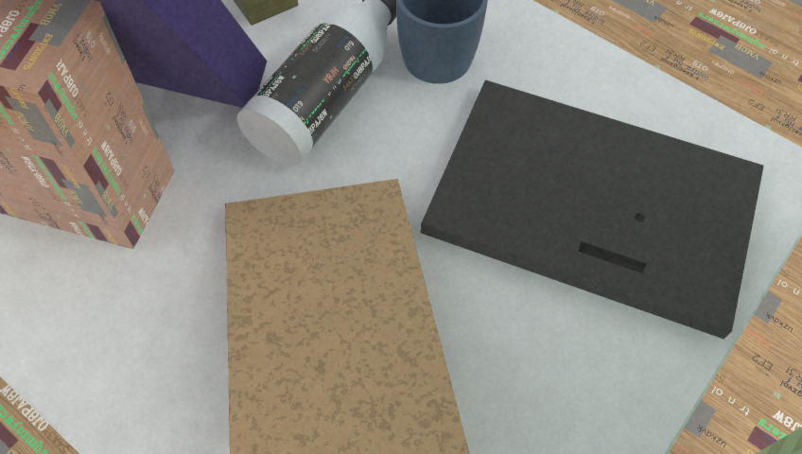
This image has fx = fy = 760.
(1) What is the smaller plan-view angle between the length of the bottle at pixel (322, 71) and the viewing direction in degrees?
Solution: 30
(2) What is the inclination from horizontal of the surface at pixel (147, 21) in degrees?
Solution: 67
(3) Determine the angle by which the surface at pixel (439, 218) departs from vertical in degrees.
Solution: 90
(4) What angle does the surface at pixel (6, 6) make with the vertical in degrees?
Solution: 90
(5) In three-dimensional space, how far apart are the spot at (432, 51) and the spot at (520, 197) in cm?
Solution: 13
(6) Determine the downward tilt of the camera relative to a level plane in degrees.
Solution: 60
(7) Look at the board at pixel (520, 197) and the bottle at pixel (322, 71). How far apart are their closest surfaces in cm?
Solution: 8
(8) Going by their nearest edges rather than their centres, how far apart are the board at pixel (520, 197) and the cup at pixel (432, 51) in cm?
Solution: 2
